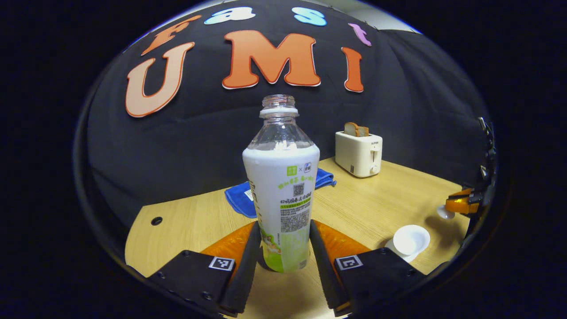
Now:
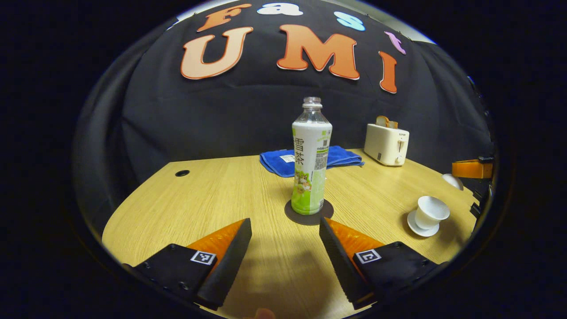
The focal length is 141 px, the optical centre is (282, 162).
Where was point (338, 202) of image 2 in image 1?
hidden
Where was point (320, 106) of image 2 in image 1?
moved
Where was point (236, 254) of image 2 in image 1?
on the gripper
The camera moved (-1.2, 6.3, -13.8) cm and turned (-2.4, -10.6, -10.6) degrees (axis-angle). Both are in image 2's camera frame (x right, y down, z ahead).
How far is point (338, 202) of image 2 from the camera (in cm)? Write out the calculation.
Same point in image 1: hidden, so can't triangulate
Depth: about 29.0 cm
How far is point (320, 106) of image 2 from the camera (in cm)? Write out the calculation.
Same point in image 1: it moved, so can't triangulate
Depth: about 18.7 cm
